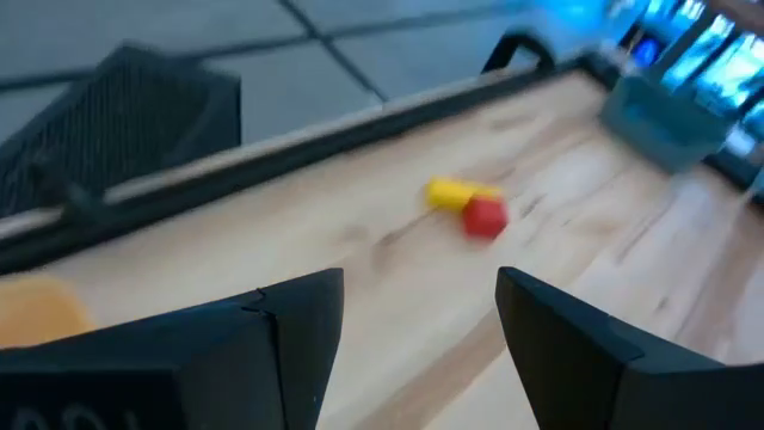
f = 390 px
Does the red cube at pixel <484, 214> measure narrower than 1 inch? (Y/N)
N.
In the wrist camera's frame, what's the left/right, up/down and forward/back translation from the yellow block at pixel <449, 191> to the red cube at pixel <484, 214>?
Right: 1.1 inches, then down: 0.9 inches, then back: 0.9 inches.
